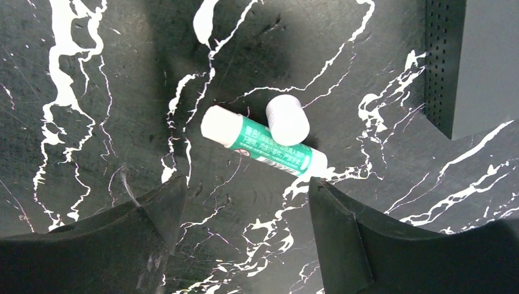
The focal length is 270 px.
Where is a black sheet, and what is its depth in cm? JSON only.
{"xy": [483, 62], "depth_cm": 11.6}
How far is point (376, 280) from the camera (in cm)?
6.5
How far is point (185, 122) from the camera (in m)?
0.148
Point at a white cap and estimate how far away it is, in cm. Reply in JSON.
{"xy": [287, 119], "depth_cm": 13.3}
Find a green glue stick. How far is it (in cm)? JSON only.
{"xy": [264, 144], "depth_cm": 14.5}
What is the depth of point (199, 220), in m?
0.205
